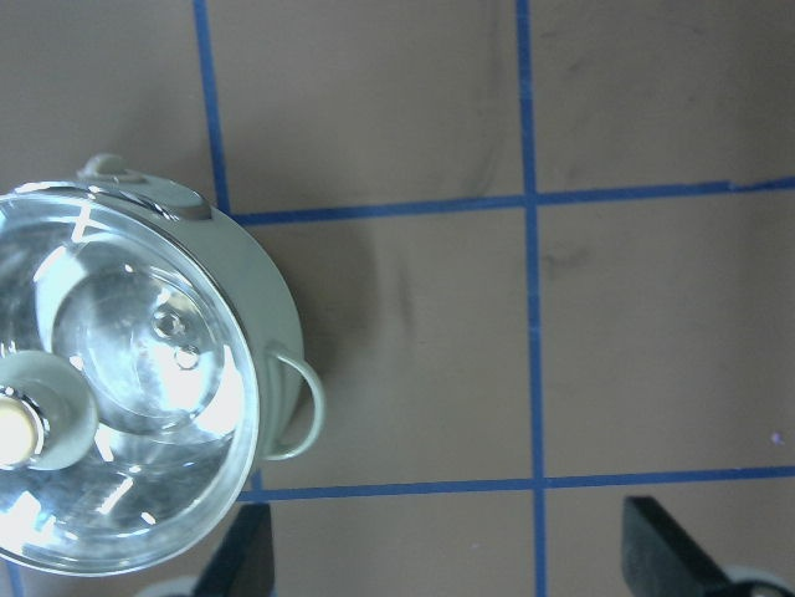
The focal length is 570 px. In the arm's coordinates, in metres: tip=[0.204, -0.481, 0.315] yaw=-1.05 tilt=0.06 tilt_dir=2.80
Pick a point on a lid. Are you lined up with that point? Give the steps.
Lid: pixel (131, 403)
Spot straight below the gripper: (434, 317)
Gap right in the image: about -0.219 m
Gap up in the image: about -0.048 m
Image right, in the arm's axes = (cos(yaw), sin(yaw)) = (cos(-1.05), sin(-1.05)) = (0.498, -0.867)
Image up, in the arm's axes = (-sin(yaw), cos(yaw)) = (0.867, 0.498)
Move = gap right * image right + gap up * image up = -0.219 * (0.498, -0.867) + (-0.048) * (0.867, 0.498) = (-0.151, 0.166) m
Goal = tip + move = (0.204, -0.481) + (-0.151, 0.166) = (0.053, -0.315) m
Length of the move = sqrt((-0.151)^2 + 0.166^2) = 0.224 m
Lined up (within 0.02 m)? 0.224 >= 0.02, so no
